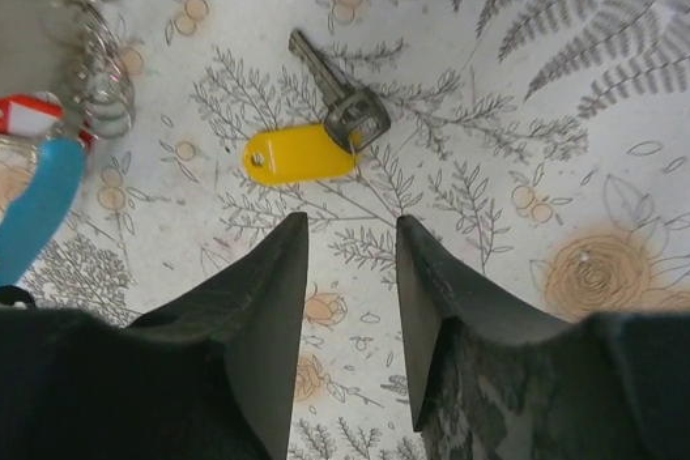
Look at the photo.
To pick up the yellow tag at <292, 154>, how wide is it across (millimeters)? Just about 22 millimetres.
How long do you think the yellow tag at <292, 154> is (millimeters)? That's around 41 millimetres.
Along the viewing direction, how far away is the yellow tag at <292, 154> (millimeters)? It's about 206 millimetres away.
